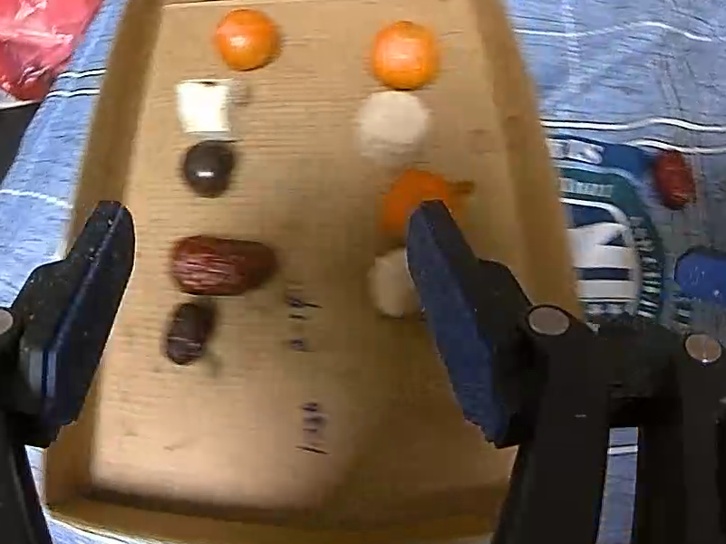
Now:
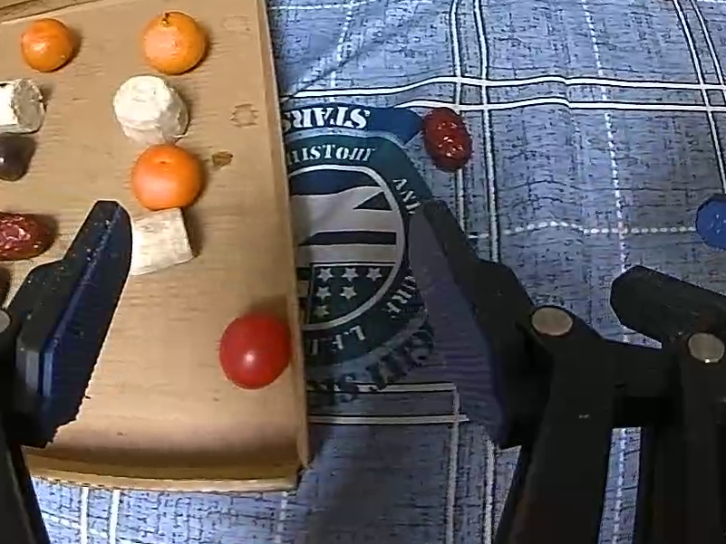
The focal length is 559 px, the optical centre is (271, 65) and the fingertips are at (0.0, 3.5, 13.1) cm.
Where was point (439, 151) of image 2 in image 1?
[669, 191]
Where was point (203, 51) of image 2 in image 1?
[433, 67]
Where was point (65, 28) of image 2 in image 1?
[270, 23]
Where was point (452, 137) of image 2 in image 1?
[680, 178]
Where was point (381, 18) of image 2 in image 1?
[607, 53]
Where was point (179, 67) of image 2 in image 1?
[411, 83]
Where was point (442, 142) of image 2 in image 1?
[672, 182]
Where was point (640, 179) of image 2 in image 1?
out of view
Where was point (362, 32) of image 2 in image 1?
[593, 65]
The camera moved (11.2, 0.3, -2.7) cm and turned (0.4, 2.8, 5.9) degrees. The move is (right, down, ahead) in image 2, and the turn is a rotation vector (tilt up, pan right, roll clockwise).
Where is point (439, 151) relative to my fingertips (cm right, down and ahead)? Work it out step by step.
In image 1: (669, 191)
Lens distortion: too large to triangulate
Estimated depth: about 25.7 cm
Right of the camera: about 8.0 cm
Down from the camera: about 4.1 cm
Offset = (right, down, depth) - fingertips = (8.0, 4.1, 25.7) - (0.0, 3.5, 13.1) = (8.0, 0.6, 12.6) cm
Would closing now pinch that exact spot? no
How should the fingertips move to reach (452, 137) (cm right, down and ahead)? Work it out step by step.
In image 1: (680, 178)
Lens distortion: too large to triangulate
Estimated depth: about 25.6 cm
Right of the camera: about 8.7 cm
Down from the camera: about 3.4 cm
Offset = (right, down, depth) - fingertips = (8.7, 3.4, 25.6) - (0.0, 3.5, 13.1) = (8.7, -0.1, 12.5) cm
Would closing now pinch that exact spot? no
